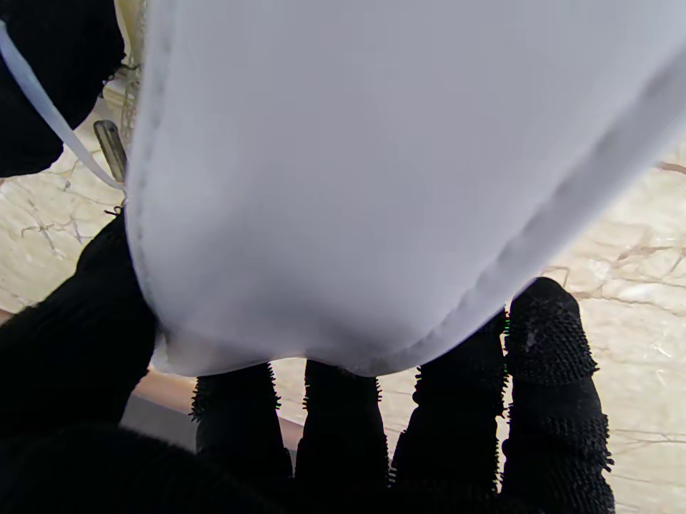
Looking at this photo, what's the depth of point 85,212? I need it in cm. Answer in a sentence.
From where the picture was taken, point 85,212 is about 30.4 cm away.
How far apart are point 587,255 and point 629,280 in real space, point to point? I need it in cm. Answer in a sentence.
Measured point to point, point 587,255 and point 629,280 are 2.6 cm apart.
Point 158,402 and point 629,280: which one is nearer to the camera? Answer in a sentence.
In the comparison between point 158,402 and point 629,280, the closer to the camera is point 629,280.
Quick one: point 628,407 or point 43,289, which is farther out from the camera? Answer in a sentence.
Ranking point 43,289 and point 628,407 by depth, the farther comes out as point 43,289.
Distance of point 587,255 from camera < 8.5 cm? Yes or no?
No
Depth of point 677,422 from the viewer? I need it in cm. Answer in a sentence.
Point 677,422 has a depth from the camera of 24.3 cm.
